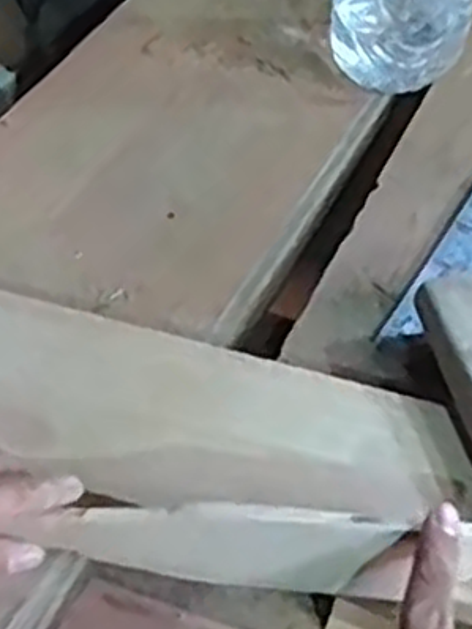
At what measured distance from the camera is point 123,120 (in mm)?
592

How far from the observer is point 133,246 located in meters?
0.545

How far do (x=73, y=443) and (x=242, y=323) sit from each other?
0.119 metres

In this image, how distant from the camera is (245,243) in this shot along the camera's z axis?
21.31 inches

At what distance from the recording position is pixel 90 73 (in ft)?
2.037

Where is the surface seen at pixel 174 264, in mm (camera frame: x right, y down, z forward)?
(-32, -27, 539)

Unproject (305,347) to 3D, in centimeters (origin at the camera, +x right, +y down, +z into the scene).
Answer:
(3.4, 1.5, 50.0)

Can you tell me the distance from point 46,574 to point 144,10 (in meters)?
0.385

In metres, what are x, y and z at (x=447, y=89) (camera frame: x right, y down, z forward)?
(0.133, -0.142, 0.626)

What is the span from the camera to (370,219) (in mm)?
556

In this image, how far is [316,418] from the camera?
45.6 cm

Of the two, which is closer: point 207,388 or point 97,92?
point 207,388

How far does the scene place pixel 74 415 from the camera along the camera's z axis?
1.502 ft

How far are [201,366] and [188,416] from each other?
2.5 cm

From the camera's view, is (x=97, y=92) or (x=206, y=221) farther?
(x=97, y=92)

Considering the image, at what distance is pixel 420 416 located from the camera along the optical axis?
46.2 cm

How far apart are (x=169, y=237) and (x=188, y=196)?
29 mm

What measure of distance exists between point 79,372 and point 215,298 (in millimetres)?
87

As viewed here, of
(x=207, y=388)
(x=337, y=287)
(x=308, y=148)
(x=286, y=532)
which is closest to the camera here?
(x=286, y=532)

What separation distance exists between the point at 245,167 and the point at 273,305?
8.0cm

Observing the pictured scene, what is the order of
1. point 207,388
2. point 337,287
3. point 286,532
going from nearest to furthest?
point 286,532, point 207,388, point 337,287

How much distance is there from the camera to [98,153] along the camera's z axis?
1.902 feet

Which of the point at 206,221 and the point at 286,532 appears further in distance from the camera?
the point at 206,221
